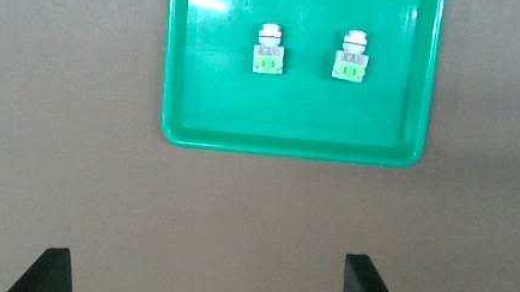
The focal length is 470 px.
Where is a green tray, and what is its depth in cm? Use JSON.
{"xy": [303, 113], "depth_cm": 61.6}
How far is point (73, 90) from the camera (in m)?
0.633
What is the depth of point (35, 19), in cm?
62.1
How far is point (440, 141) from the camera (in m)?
0.610
